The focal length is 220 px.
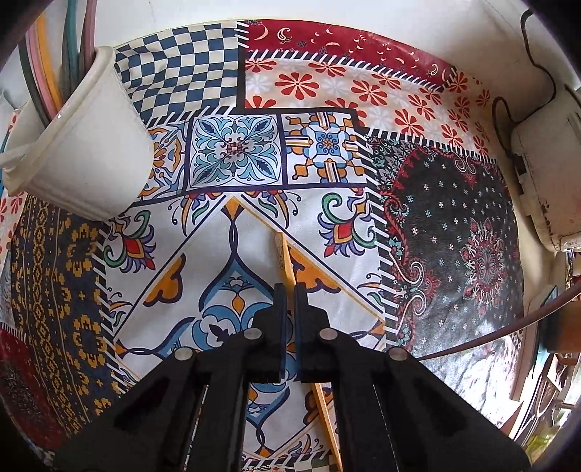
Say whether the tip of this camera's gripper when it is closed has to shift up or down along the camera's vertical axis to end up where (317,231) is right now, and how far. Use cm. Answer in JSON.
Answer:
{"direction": "up", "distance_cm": 3.6}

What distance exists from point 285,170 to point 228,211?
4.8 centimetres

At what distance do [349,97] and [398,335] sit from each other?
0.683ft

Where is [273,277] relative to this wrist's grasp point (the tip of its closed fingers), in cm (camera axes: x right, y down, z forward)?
(-1.0, -0.8, 0.5)

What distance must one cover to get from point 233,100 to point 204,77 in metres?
0.050

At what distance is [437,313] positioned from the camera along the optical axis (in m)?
0.148

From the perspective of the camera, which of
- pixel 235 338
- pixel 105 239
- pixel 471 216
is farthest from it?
pixel 471 216

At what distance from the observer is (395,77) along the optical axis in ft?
0.654

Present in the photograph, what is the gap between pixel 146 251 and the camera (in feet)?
0.409

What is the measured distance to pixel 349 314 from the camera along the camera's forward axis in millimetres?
137

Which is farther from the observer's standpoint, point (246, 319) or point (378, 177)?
point (378, 177)

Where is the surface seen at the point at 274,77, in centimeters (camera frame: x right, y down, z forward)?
(-1.5, -14.4, 16.9)

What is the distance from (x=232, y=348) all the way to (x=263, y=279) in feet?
0.210

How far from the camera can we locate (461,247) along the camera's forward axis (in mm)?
164

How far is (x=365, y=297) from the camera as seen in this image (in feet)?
0.465

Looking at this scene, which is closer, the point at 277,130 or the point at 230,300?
the point at 230,300

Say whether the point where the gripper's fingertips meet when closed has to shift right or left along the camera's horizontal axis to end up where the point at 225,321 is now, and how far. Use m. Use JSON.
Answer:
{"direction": "left", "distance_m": 0.040}

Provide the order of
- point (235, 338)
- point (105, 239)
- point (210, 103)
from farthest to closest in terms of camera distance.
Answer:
point (210, 103), point (105, 239), point (235, 338)

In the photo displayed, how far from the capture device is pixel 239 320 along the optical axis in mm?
127

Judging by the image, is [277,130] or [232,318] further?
[277,130]

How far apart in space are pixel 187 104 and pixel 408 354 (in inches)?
8.51

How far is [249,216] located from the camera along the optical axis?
141 mm

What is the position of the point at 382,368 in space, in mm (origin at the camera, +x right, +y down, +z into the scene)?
(31, 46, 61)

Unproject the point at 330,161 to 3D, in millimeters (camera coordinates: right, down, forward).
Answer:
(29, -54, 159)

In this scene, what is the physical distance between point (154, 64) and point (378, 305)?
0.301m

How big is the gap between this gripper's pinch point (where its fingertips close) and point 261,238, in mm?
37

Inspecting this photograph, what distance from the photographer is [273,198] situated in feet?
0.480
